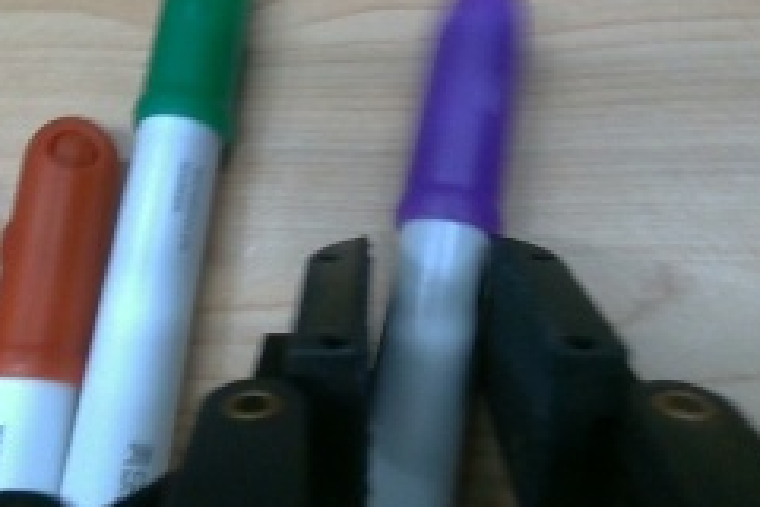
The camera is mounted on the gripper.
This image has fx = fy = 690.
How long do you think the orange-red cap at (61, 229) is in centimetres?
4.5

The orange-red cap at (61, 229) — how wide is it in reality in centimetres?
1.6

